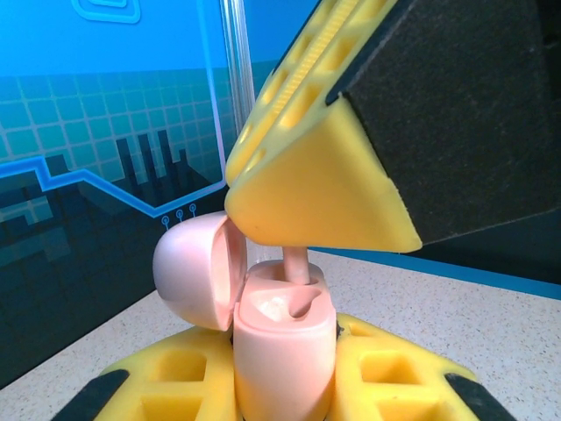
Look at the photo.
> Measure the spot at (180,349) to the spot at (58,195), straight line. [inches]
Around 21.4 in.
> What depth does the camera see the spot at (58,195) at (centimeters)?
About 50.9 cm.
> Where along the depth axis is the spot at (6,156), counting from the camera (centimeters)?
Maybe 45.1 cm.
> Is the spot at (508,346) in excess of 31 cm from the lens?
yes
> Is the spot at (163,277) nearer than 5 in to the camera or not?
yes
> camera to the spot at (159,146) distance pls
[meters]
Depth: 0.648 m.
